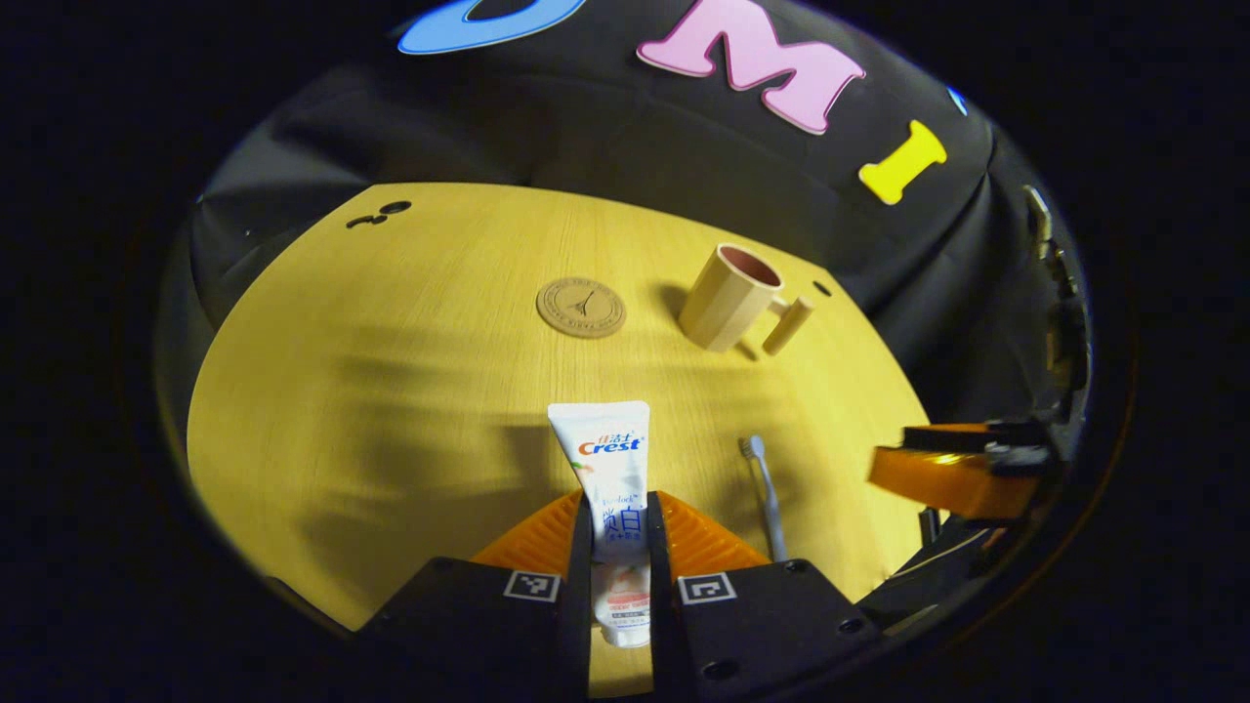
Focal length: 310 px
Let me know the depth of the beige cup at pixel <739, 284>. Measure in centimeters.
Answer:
26.6 cm.
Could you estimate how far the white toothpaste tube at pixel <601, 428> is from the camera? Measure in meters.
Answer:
0.108 m.
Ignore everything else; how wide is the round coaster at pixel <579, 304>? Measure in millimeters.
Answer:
94 mm.
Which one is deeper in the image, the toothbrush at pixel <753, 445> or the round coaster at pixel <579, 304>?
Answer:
The round coaster.
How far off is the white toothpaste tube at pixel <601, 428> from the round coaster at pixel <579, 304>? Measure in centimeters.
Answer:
24.3 cm.
